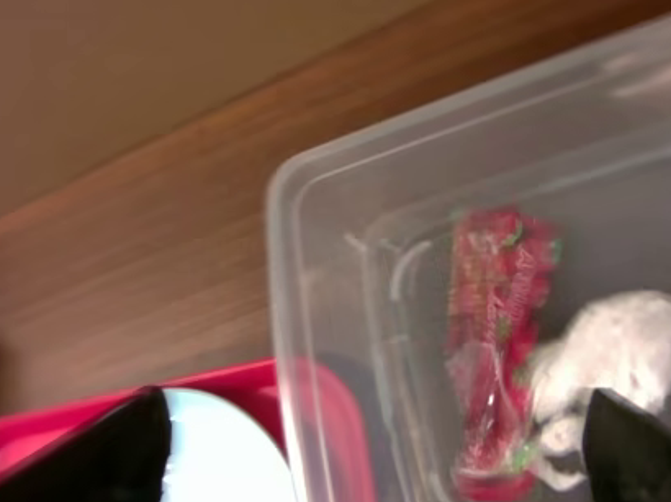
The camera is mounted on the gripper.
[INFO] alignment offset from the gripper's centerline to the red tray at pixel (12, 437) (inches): left by 9.7; down by 8.3
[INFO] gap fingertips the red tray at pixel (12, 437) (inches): 14.7
